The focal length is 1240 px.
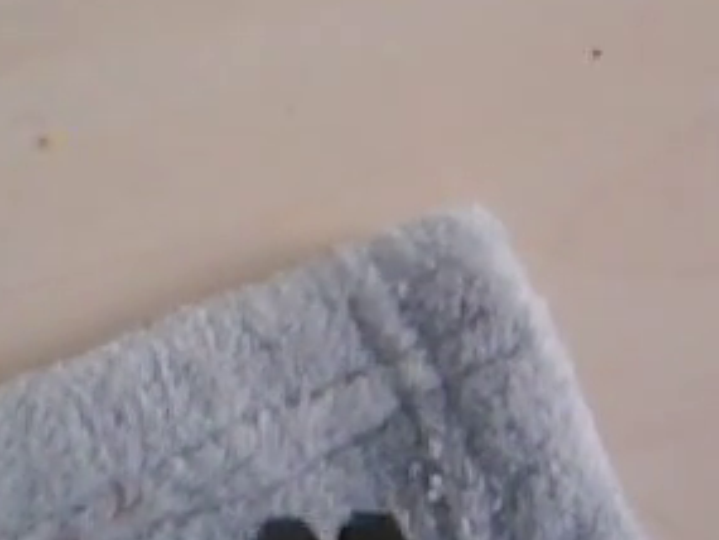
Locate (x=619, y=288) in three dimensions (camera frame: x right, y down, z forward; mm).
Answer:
(32, 2, 156)

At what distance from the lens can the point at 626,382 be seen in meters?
0.152

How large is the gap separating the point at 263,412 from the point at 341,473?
0.012 meters

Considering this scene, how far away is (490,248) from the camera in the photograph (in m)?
0.156

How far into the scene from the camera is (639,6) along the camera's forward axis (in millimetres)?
170

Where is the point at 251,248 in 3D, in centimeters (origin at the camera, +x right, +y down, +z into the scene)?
(-1.4, -0.3, 15.7)

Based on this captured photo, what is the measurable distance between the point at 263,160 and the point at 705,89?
0.195 feet

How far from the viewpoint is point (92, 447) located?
14.8cm

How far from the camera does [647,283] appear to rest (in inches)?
6.15

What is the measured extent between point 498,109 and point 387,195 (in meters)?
0.019

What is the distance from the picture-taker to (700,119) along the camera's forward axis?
0.542ft

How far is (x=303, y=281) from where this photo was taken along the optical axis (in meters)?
0.154

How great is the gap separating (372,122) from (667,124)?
39mm

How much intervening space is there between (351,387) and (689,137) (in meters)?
0.056

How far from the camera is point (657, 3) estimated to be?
6.71 inches

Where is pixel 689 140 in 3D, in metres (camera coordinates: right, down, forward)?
(0.043, -0.017, 0.164)

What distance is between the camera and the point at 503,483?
14.7 centimetres
